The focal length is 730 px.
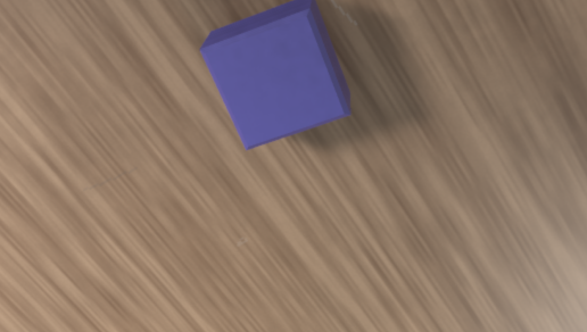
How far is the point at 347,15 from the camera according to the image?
0.713ft

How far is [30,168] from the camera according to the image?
0.246 m

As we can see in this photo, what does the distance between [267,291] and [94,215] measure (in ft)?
0.217

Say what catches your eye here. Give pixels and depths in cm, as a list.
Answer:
- block (278,72): 20.3 cm

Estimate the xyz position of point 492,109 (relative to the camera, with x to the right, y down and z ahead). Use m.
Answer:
(0.063, -0.018, 0.227)

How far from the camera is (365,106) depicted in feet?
0.751

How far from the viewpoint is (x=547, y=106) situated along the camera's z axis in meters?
0.225

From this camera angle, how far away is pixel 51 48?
22.8cm

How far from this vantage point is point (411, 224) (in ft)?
0.808

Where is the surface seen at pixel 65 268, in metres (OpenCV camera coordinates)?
(-0.082, 0.037, 0.263)

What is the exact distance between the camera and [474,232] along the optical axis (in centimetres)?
24.6

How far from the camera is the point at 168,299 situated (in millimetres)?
266
